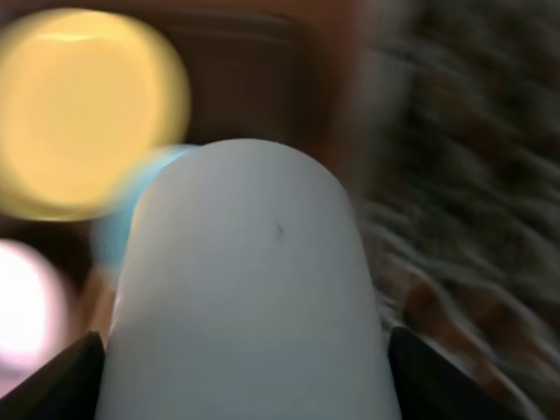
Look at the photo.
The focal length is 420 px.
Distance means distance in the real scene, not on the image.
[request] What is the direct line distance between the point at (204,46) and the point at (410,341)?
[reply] 329 mm.
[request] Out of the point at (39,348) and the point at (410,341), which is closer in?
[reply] The point at (410,341).
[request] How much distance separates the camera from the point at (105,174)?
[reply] 332 mm.
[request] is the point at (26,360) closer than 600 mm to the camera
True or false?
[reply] True.
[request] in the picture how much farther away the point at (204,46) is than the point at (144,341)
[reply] 281 mm.
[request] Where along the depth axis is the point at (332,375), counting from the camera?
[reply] 71 mm.
